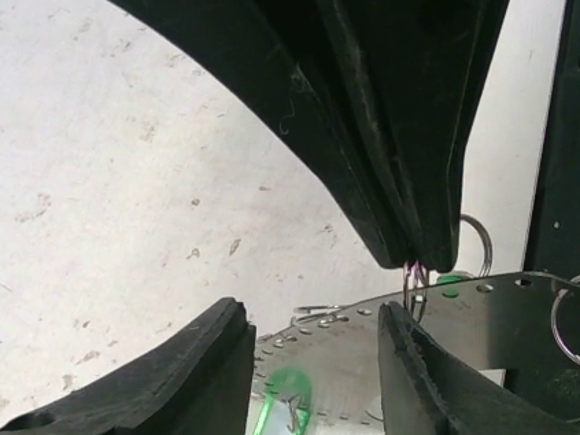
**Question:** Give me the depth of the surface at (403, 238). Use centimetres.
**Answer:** 13.5 centimetres

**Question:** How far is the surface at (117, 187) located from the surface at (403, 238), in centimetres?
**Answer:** 29.1 centimetres

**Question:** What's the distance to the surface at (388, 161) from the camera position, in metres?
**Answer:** 0.109 metres

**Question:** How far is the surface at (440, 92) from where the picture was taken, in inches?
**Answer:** 3.6 inches

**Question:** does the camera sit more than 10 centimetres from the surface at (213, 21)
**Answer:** No

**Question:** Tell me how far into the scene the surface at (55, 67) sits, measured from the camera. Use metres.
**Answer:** 0.483 metres

